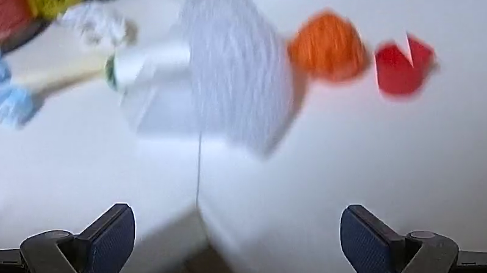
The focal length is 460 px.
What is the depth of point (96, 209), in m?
0.280
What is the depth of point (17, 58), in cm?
50.1
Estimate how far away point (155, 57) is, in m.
0.364
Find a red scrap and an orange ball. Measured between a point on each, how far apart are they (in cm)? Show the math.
Red scrap: at (404, 66), depth: about 29.3 cm
Orange ball: at (328, 48), depth: about 30.5 cm
Difference across the image: about 5.3 cm
Depth difference = 30.5 - 29.3 = 1.2 cm
Straight-line distance = sqrt(difference across the image^2 + depth difference^2) = sqrt(5.3^2 + 1.2^2) = 5.4 cm
